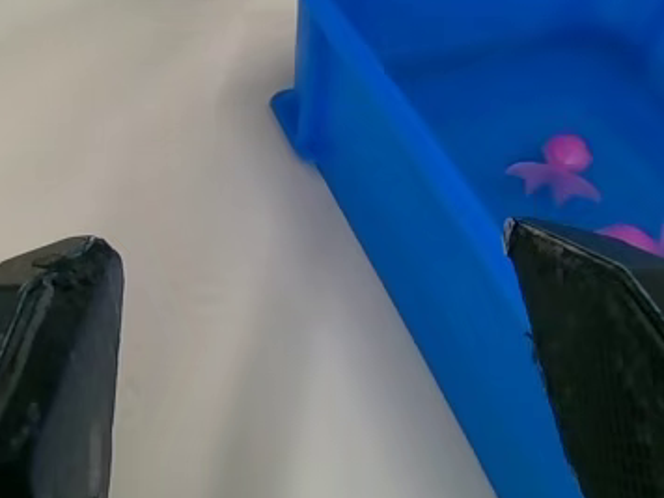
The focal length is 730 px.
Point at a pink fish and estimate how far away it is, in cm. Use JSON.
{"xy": [566, 152], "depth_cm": 29.6}
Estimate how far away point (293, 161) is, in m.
0.307
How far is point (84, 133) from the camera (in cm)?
31.3
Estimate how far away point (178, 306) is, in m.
0.261
